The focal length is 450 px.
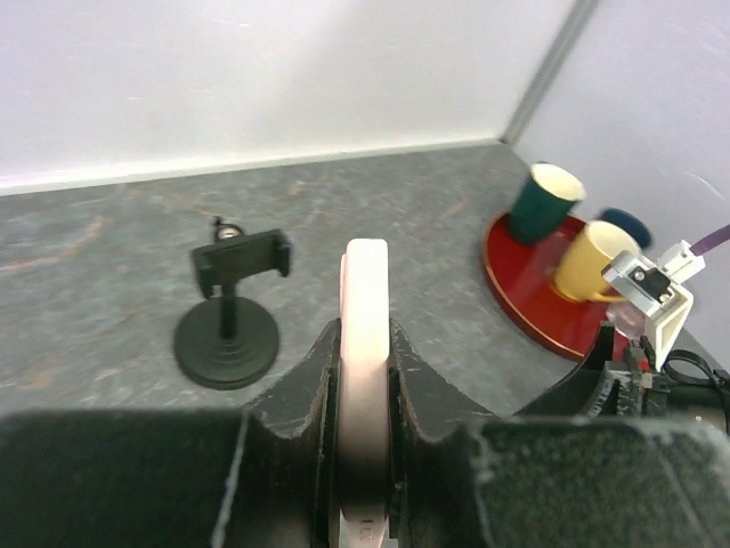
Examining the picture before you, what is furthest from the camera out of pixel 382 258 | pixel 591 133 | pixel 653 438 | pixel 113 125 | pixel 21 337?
pixel 591 133

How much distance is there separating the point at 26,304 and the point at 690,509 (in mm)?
576

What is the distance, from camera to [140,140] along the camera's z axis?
602mm

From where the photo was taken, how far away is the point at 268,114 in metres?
0.664

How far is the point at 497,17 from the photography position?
2.394 feet

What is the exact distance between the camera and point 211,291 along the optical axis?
0.337 meters

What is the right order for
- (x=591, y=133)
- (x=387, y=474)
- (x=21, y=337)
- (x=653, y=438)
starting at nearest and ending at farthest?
(x=653, y=438)
(x=387, y=474)
(x=21, y=337)
(x=591, y=133)

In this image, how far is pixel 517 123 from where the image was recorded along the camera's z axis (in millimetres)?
940

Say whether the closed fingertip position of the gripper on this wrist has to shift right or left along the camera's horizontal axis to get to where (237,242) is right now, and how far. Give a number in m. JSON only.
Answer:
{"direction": "left", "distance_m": 0.099}

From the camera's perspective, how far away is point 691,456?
3.2 cm

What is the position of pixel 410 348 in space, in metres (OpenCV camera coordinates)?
(0.010, 0.019, 0.117)

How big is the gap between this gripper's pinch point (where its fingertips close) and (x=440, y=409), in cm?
7.2

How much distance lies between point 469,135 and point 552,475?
0.955m

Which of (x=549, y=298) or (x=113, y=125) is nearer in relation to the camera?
(x=113, y=125)

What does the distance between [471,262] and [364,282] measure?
578 millimetres

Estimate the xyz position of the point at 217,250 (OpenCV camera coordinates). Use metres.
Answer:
(-0.113, -0.018, 0.328)

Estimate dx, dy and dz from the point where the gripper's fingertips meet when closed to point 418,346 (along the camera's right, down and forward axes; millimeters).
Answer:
(59, 69, 406)

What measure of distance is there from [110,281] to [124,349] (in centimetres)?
9.3

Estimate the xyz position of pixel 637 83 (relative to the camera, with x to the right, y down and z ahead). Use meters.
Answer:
(0.441, -0.318, 0.736)

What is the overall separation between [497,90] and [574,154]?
0.192m

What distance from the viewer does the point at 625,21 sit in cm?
73.2

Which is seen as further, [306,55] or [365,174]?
[365,174]

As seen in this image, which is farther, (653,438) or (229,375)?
(229,375)

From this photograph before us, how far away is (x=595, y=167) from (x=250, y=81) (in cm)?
62.5

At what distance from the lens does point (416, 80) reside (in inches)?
29.49

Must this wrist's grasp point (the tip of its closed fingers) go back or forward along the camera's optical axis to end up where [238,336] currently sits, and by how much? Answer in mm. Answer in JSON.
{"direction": "forward", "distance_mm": 333}

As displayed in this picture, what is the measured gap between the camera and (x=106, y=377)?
43.7cm
